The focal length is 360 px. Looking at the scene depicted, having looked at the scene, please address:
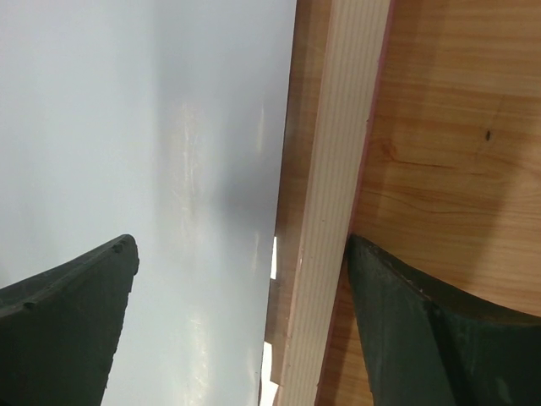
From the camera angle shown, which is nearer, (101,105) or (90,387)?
(90,387)

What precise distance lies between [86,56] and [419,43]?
5.88 inches

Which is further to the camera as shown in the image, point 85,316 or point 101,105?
point 101,105

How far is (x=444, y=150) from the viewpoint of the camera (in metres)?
0.132

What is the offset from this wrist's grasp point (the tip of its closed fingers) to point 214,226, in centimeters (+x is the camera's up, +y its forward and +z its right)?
(0.6, 2.7, -1.4)

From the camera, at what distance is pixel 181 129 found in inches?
6.53

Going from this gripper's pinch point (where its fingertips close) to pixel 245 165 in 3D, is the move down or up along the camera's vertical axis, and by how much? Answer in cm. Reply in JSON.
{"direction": "up", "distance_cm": 3.4}

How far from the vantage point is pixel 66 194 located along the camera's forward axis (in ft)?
0.676

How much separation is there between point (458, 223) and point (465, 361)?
0.275ft

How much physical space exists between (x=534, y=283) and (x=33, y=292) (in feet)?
0.528

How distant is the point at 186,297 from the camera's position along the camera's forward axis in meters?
0.198

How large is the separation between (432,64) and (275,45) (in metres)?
0.057

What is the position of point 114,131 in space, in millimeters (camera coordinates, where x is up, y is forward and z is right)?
(36, 180, -79)

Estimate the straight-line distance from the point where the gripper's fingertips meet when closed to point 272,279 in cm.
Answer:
3.5

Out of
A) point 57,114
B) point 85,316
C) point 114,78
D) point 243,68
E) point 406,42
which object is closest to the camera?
point 85,316

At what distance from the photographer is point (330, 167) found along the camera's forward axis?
0.135m

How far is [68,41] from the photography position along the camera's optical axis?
173 mm

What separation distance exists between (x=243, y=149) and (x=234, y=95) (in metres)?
0.023

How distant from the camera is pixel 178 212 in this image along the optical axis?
0.594 feet

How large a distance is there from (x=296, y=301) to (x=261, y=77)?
9.3 centimetres

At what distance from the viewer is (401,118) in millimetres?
133

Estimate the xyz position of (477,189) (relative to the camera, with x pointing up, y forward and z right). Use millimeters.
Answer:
(5, 132, 73)

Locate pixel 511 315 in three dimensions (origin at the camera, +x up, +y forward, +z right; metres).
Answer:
(-0.022, 0.073, 0.047)

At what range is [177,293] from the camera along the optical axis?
0.199 meters

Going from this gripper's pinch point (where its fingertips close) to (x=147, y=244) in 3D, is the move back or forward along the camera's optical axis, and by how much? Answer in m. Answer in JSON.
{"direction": "forward", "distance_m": 0.047}

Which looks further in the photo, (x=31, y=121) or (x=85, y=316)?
(x=31, y=121)

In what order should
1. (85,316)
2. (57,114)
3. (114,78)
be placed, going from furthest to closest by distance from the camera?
(57,114)
(114,78)
(85,316)
